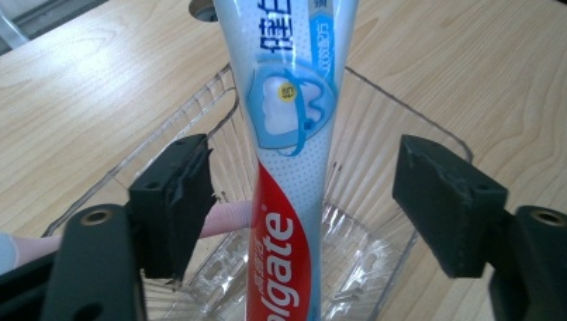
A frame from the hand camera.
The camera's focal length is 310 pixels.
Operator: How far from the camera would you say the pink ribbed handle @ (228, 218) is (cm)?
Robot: 12.8 centimeters.
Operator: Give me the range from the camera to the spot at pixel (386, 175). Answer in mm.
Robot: 147 millimeters.
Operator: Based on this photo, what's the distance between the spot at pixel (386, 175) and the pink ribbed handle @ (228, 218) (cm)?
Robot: 7.7 centimeters.
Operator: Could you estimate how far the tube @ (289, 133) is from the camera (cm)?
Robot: 9.4 centimeters.
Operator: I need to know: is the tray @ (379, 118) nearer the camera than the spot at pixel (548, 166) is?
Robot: Yes.
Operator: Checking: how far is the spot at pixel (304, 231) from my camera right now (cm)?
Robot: 10.5 centimeters.
